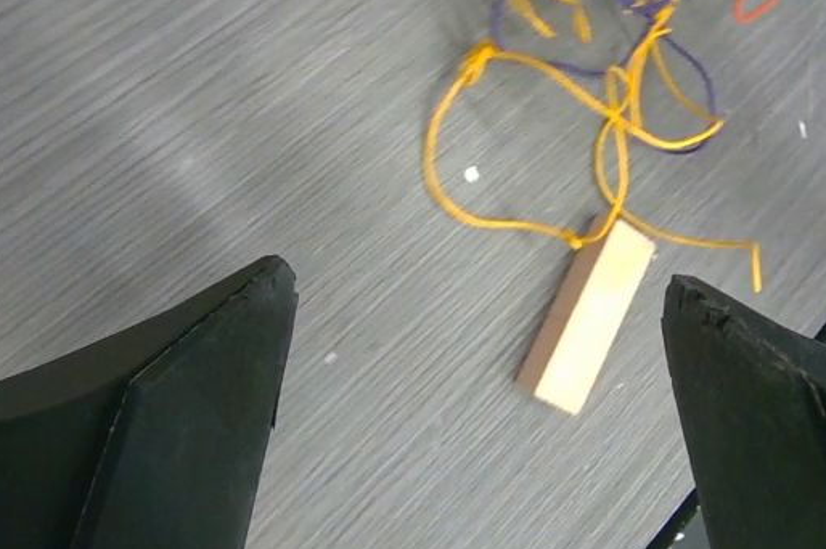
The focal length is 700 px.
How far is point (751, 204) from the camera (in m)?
0.329
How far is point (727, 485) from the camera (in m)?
0.108
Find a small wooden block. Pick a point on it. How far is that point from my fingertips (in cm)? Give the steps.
Where the fingertips would meet: at (476, 284), depth ≈ 14.9 cm
Small wooden block: at (579, 329), depth ≈ 26.6 cm
Forward = object depth - fingertip depth = 26.6 - 14.9 = 11.7 cm
Right of the fingertips ≈ 3.7 cm
Down from the fingertips ≈ 3.2 cm
Straight-line distance = sqrt(forward^2 + right^2 + down^2) = sqrt(11.7^2 + 3.7^2 + 3.2^2) = 12.7 cm
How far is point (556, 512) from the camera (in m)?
0.285
